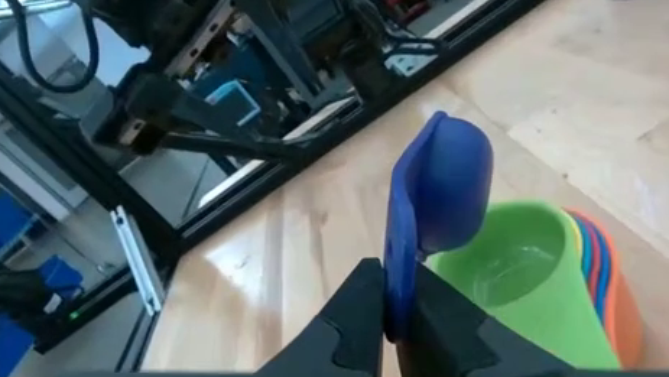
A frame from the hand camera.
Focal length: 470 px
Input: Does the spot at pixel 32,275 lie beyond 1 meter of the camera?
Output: No.
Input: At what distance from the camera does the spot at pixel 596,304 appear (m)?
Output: 0.162 meters.
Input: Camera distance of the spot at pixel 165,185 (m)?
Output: 4.369 meters.
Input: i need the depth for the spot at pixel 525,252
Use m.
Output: 0.207 meters.
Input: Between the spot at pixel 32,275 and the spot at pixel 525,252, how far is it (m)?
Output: 0.723 meters.
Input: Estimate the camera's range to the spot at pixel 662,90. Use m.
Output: 0.305 meters.
